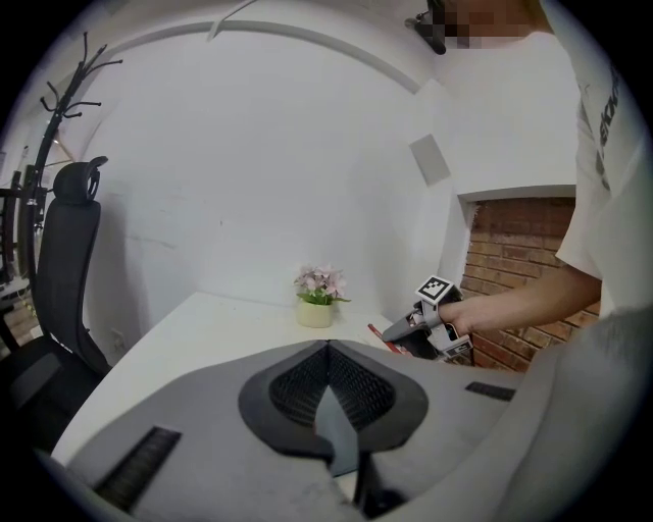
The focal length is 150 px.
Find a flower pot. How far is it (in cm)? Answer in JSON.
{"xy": [313, 316], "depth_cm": 46.8}
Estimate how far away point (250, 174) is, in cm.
47.7
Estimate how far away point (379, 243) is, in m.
0.666
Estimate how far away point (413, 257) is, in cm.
74.1
